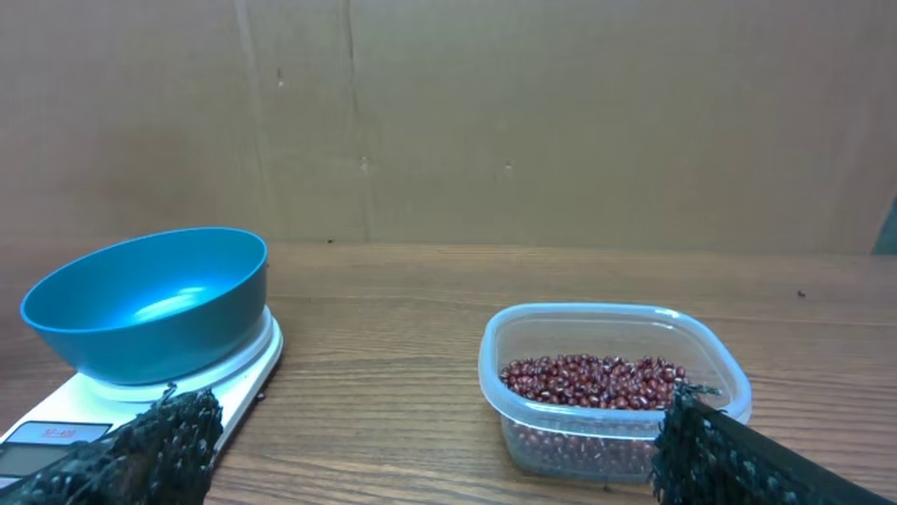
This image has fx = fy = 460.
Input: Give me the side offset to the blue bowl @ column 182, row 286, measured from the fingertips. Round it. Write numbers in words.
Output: twenty-five centimetres left
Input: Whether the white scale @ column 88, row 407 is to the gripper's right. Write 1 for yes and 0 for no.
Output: 0
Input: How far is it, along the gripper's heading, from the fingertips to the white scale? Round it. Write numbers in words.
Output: eighteen centimetres
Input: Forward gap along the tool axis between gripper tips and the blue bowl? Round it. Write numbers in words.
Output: thirty centimetres
